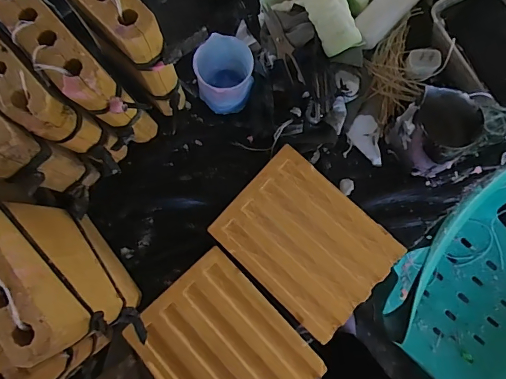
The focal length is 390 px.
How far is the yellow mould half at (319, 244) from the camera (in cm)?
51.5
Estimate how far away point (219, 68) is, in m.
0.502
